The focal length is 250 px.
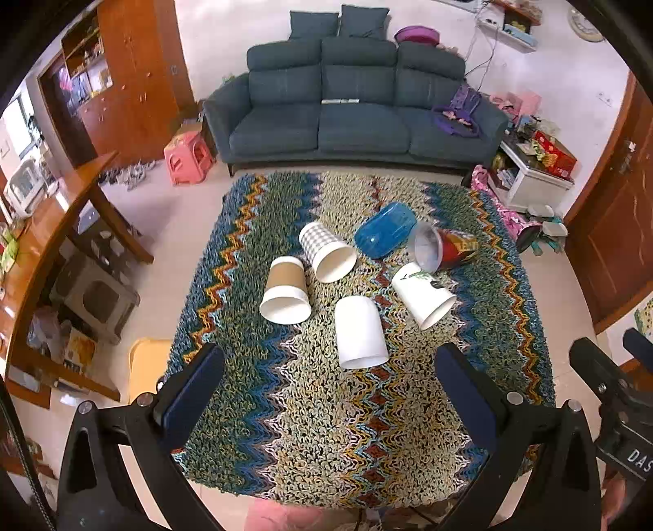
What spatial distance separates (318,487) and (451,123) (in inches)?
74.23

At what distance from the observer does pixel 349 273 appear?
16.22 inches

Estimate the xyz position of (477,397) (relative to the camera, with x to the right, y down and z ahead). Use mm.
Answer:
(52, 43, 68)

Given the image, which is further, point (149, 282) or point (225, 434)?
point (149, 282)

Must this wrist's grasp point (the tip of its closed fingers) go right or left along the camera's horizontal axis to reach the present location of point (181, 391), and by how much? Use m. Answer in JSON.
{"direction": "left", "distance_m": 0.051}

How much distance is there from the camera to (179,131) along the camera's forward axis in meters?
1.571

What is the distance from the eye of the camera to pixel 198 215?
56.58 inches

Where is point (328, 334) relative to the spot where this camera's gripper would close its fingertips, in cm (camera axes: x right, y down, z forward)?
(0.1, 5.3, 22.4)

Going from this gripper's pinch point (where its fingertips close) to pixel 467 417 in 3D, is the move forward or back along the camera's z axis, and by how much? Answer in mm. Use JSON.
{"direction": "back", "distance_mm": 59}

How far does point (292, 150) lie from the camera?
4.642ft

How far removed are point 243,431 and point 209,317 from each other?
0.610 ft

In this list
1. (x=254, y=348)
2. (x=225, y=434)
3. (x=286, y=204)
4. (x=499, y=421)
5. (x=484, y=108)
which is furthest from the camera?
(x=484, y=108)

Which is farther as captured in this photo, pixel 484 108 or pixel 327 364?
pixel 484 108

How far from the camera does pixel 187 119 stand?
67.04 inches

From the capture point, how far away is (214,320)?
1.197 feet

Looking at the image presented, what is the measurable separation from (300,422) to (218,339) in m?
0.173

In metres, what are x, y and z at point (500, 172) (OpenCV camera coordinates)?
(1.328, -0.774, 1.486)

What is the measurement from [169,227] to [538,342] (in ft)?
6.014

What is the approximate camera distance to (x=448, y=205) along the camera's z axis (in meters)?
0.516

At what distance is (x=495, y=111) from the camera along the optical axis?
1157 millimetres

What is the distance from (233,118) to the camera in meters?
1.377

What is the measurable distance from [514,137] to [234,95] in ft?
6.985

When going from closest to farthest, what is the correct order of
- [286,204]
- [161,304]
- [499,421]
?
[499,421] → [286,204] → [161,304]

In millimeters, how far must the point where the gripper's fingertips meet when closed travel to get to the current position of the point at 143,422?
98

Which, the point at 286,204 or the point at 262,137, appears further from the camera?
the point at 262,137

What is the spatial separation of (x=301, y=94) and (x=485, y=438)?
2071mm

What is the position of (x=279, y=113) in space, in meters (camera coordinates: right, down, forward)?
(-0.339, -1.127, 1.498)
